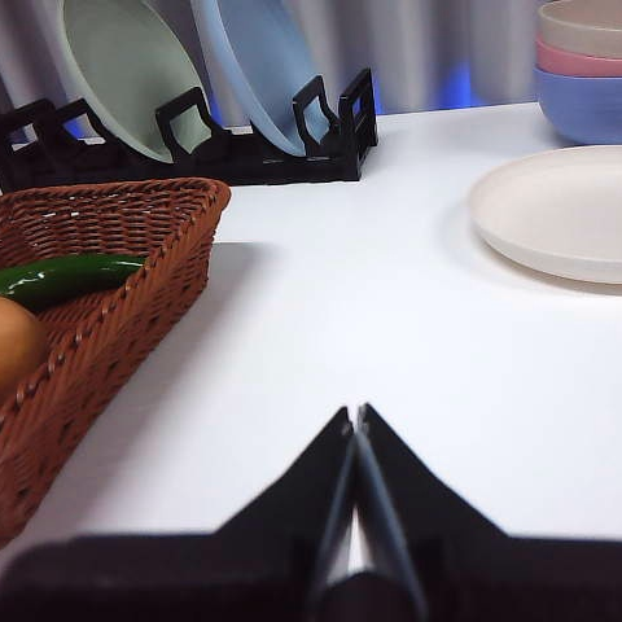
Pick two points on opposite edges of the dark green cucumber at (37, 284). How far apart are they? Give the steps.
Real size ~ 3.0 cm
Edges: (33, 263), (43, 308)
Apparent size = sqrt((43 - 33)**2 + (308 - 263)**2) = 46 px
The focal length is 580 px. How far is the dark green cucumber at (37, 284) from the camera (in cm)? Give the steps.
Depth = focal length * real size / apparent size = 580 * 3.0 / 46 = 37.8 cm
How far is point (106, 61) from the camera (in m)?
0.595
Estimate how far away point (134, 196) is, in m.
0.431
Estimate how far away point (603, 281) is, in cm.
34.9
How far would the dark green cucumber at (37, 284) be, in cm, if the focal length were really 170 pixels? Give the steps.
Depth = focal length * real size / apparent size = 170 * 3.0 / 46 = 11.1 cm
